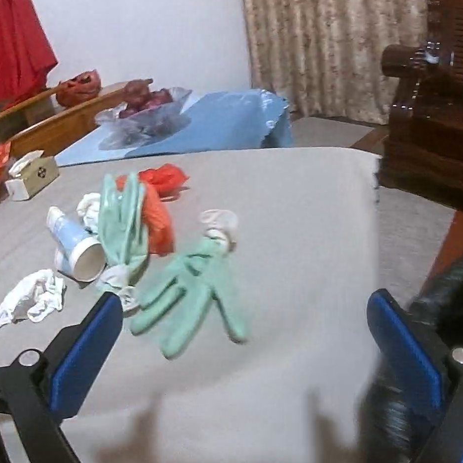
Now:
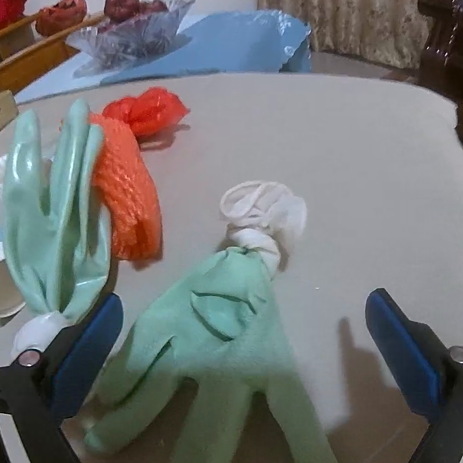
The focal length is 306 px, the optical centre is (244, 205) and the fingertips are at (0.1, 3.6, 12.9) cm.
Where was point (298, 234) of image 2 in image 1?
[234, 230]
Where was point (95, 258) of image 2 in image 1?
[141, 246]
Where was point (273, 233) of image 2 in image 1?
[225, 231]
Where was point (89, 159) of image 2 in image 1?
[140, 200]
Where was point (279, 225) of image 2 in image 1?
[226, 227]
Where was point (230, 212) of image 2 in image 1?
[204, 222]
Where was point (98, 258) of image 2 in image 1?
[143, 247]
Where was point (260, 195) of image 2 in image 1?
[218, 215]
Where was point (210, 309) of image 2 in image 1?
[193, 262]
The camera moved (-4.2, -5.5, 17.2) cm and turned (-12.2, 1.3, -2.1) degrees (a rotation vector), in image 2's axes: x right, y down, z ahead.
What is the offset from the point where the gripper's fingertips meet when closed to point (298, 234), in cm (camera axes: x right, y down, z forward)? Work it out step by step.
Match in image 1: (234, 230)
Lens distortion: small
With the camera's turn undone = (234, 230) rotated by (12.2, -1.3, 2.1) degrees = (227, 164)
Parallax in x = 227 - 298 = -71 px
Pixels from centre = 227 - 244 = -17 px
Depth = (focal length * move right - pixels from centre * move ahead) / parallax = (306 * (-4.2) - (-17) * 17.2) / (-71) = (-1285.2 - (-292.4)) / (-71) = -992.8 / (-71) = 14.0 cm
Right of the camera = (x - centre x) * depth / focal length = (298 - 244) * 14.0 / 306 = 2.5 cm
Down from the camera = (y - centre y) * depth / focal length = (234 - 205) * 14.0 / 306 = 1.3 cm
From the fingertips = (right, down, depth) - fingertips = (2.5, 1.3, 14.0) - (0.1, 3.6, 12.9) = (2.4, -2.3, 1.1) cm
Between the fingers? no
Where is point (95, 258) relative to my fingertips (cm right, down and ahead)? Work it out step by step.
Match in image 1: (141, 246)
Lens distortion: large, but it has little effect on this depth
With the camera's turn undone = (141, 246) rotated by (12.2, -1.3, 2.1) degrees = (133, 177)
Parallax in y = 177 - 258 = -81 px
Pixels from centre = 177 - 205 = -28 px
Depth = (focal length * move down - pixels from centre * move ahead) / parallax = (306 * (-5.5) - (-28) * 17.2) / (-81) = (-1683 - (-481.6)) / (-81) = -1201.4 / (-81) = 14.8 cm
Right of the camera ~ -8.0 cm
Down from the camera ~ 2.8 cm
From the fingertips = (right, down, depth) - fingertips = (-8.0, 2.8, 14.8) - (0.1, 3.6, 12.9) = (-8.1, -0.8, 1.9) cm
Between the fingers? no
